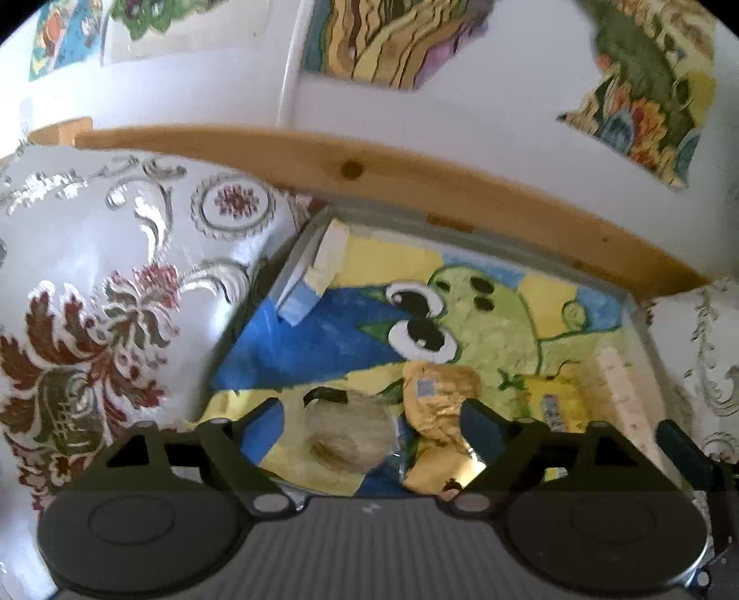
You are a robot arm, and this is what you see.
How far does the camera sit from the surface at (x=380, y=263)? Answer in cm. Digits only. 31.2
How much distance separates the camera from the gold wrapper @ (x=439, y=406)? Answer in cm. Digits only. 21.4
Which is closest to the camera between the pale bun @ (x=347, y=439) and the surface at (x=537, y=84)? pale bun @ (x=347, y=439)
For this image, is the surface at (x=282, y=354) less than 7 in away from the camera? No
